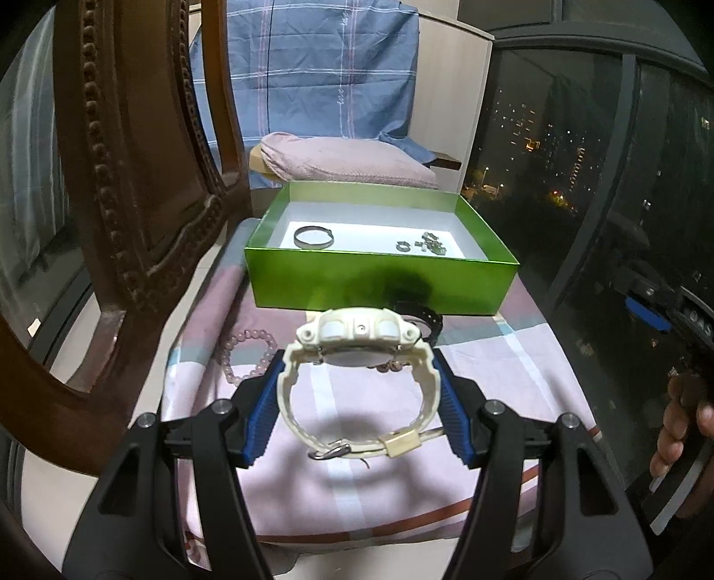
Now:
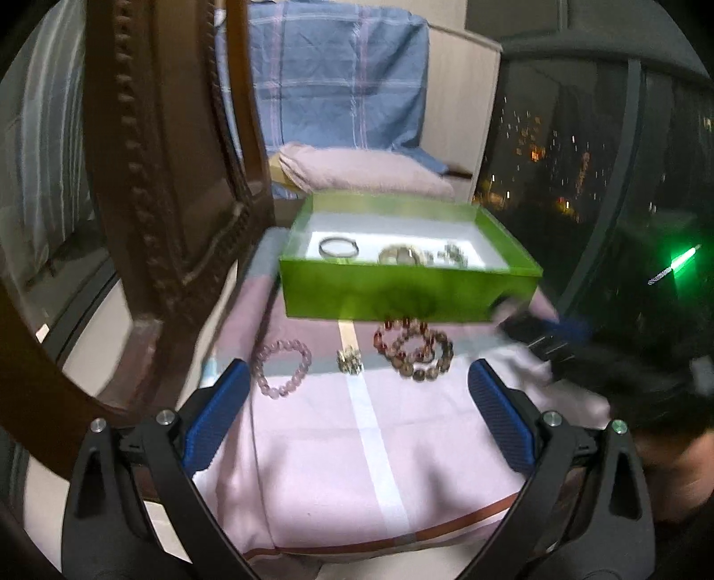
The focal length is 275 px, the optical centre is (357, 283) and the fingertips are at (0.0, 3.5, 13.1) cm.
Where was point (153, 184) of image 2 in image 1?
[118, 182]
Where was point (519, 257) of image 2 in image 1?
[498, 246]
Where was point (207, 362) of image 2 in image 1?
[173, 351]
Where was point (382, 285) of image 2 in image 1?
[354, 274]
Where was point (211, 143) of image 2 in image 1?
[181, 138]
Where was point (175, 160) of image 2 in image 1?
[142, 158]
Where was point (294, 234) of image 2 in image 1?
[265, 224]
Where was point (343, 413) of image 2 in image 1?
[304, 403]
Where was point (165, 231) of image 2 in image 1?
[130, 226]
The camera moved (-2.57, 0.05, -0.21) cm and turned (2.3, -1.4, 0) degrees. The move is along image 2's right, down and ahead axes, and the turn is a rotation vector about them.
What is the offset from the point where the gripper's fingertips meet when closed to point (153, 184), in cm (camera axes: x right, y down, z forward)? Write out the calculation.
Match in image 1: (118, 182)
Lens distortion: too large to triangulate
Depth ≈ 12.1 cm
Right of the camera ≈ -12.0 cm
Down from the camera ≈ -5.9 cm
Offset = (right, down, depth) - fingertips = (-12.0, -5.9, 12.1) - (0.0, 3.5, 13.1) = (-12.0, -9.4, -1.0) cm
Between the fingers? no
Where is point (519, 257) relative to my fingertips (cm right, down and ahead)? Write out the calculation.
Match in image 1: (498, 246)
Lens distortion: too large to triangulate
Depth ≈ 29.1 cm
Right of the camera ≈ 19.8 cm
Down from the camera ≈ -3.2 cm
Offset = (right, down, depth) - fingertips = (19.8, -3.2, 29.1) - (0.0, 3.5, 13.1) = (19.8, -6.7, 16.0) cm
Between the fingers? no
